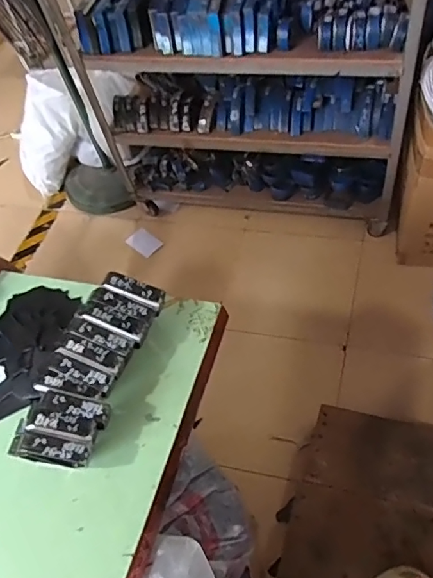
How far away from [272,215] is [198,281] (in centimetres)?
42.0

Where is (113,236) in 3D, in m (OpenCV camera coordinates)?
(-0.442, -0.215, 2.169)

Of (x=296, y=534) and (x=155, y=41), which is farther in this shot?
(x=155, y=41)

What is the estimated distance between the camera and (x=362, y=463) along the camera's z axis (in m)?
1.301

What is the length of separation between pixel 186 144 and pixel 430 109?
0.880 metres

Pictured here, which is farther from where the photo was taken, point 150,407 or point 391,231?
point 391,231

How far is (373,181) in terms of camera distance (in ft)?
5.861

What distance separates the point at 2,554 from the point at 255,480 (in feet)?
2.810

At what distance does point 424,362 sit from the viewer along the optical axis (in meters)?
1.548

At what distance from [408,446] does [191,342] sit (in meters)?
0.764

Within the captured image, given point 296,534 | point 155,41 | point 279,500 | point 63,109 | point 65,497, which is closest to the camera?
point 65,497

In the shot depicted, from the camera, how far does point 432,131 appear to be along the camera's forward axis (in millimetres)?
1380

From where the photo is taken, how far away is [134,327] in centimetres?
87.3

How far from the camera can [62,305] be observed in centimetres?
103.2

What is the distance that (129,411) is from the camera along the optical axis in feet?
2.838

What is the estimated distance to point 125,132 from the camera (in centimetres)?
191.0

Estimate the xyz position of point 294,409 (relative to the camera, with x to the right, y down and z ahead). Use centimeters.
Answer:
(29.1, 44.7, 171.5)

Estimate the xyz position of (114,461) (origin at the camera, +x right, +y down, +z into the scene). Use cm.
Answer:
(-17.1, 29.6, 80.8)

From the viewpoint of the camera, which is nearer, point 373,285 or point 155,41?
point 155,41

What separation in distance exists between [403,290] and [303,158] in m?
0.615

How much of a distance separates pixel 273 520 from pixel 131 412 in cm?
75.6

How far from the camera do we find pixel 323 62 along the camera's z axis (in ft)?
4.778

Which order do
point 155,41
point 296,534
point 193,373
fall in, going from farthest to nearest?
point 155,41 → point 296,534 → point 193,373
